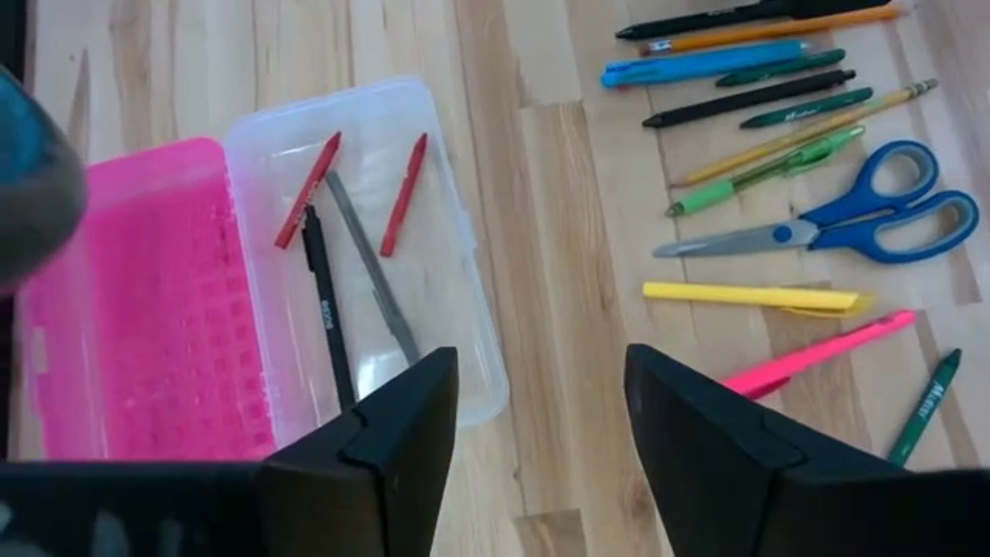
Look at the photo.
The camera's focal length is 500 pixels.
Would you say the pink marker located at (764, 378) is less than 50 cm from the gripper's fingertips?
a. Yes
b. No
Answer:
a
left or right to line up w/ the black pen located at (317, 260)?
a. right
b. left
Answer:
b
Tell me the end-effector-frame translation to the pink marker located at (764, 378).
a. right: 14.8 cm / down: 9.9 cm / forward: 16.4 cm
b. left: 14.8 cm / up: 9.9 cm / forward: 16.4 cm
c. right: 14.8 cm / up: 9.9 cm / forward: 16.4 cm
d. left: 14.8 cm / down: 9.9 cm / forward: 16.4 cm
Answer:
a
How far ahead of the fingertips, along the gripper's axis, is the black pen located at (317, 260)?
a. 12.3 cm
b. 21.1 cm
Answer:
b
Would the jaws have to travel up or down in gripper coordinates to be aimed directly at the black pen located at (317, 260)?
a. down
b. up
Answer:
a
